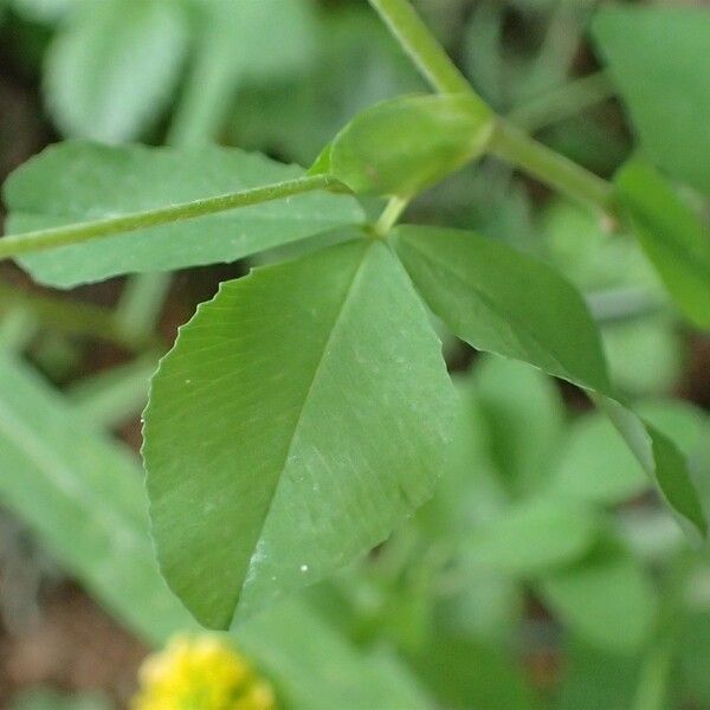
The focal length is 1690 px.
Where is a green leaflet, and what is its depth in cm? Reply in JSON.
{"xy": [292, 427], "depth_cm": 6.3}
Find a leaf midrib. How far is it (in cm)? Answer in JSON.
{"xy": [304, 407], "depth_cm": 6.3}
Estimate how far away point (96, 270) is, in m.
0.071
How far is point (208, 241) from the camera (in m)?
0.070
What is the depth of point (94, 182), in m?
0.075
